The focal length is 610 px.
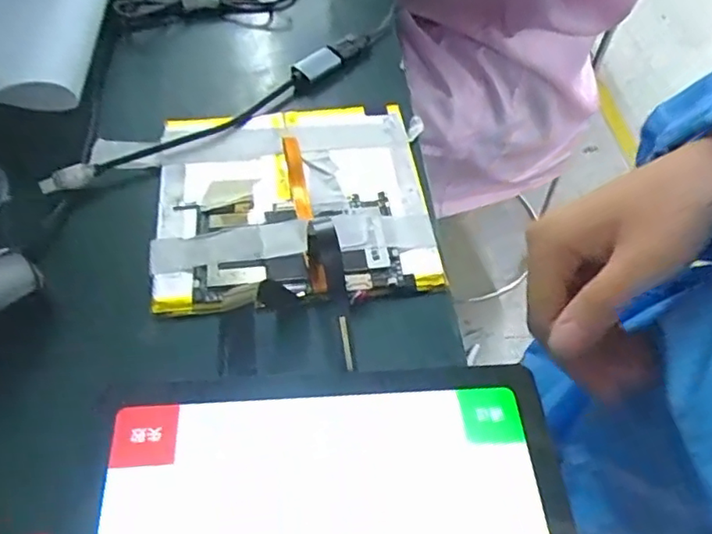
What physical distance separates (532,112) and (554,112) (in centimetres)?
7.6

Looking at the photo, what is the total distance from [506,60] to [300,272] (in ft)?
1.770

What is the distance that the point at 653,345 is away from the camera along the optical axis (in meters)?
0.255

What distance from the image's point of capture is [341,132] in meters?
0.328

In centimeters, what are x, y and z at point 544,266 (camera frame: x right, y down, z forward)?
(7.9, 0.0, 25.4)

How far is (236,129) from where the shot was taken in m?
0.325

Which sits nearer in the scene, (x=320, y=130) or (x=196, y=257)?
(x=196, y=257)

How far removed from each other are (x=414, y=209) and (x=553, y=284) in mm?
78

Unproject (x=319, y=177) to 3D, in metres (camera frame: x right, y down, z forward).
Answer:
(-0.018, -0.045, 0.307)

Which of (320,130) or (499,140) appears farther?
(499,140)

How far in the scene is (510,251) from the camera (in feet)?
4.004

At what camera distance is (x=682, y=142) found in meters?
0.270

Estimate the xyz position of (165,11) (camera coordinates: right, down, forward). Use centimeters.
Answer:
(-12.3, -16.5, 39.1)

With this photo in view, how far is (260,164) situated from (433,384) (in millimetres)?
156

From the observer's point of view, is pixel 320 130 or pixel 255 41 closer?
pixel 320 130

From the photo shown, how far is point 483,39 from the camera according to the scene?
2.250 feet

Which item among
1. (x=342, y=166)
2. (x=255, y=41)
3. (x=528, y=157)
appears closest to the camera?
(x=342, y=166)

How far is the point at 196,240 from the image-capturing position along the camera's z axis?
27.8 centimetres

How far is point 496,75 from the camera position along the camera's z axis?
714mm

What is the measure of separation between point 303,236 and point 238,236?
30 mm

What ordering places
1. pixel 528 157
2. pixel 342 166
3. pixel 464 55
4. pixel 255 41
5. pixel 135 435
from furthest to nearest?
pixel 528 157 → pixel 464 55 → pixel 255 41 → pixel 342 166 → pixel 135 435

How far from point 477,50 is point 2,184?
55.6 centimetres

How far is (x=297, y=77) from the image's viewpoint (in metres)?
0.348
